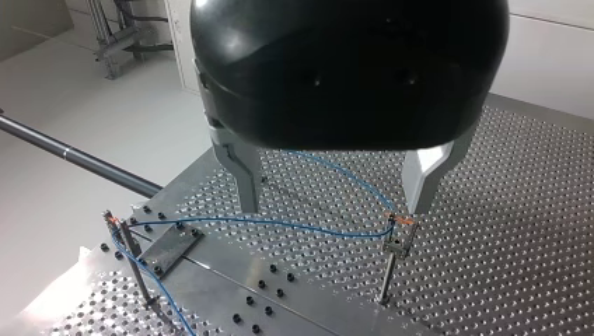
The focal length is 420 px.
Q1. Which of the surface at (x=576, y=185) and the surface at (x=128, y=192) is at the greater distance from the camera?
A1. surface at (x=128, y=192)

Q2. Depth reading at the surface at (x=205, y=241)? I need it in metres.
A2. 0.661

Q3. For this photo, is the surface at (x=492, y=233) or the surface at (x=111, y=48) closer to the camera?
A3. surface at (x=492, y=233)

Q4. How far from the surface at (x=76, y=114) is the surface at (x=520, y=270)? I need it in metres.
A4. 2.122

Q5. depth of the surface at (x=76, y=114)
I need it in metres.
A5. 2.125

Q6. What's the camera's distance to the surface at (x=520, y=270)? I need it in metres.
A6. 0.632

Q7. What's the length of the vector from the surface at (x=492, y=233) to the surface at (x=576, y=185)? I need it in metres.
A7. 0.224

